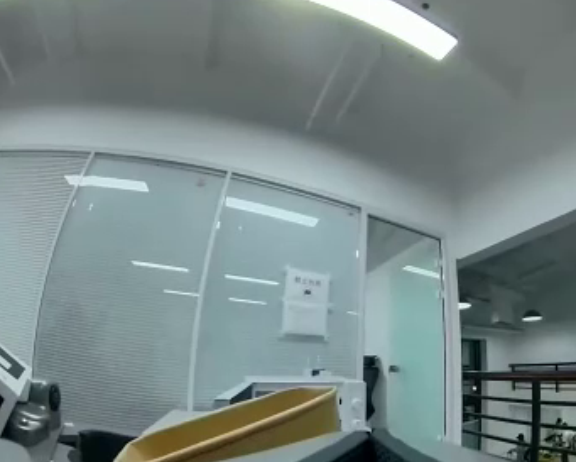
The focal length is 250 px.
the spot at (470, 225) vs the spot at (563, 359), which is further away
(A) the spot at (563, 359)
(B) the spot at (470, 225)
(A) the spot at (563, 359)
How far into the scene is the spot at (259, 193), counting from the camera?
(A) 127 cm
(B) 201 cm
(B) 201 cm
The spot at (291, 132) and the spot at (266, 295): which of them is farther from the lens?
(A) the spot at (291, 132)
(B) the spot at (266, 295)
(A) the spot at (291, 132)
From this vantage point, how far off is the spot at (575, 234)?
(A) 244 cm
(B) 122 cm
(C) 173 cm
(A) 244 cm
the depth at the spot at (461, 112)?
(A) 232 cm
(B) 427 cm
(A) 232 cm
